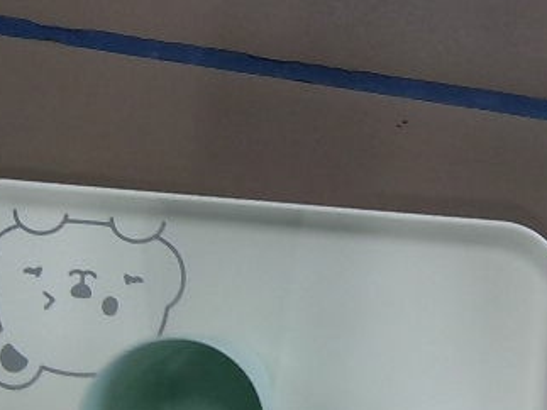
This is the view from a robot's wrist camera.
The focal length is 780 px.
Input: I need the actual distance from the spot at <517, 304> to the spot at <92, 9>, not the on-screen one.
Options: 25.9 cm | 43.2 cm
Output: 25.9 cm
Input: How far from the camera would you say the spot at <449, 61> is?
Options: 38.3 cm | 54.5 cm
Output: 38.3 cm
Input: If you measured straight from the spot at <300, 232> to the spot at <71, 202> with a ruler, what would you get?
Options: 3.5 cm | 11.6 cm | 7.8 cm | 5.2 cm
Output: 11.6 cm
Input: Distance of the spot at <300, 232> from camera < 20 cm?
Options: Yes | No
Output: No
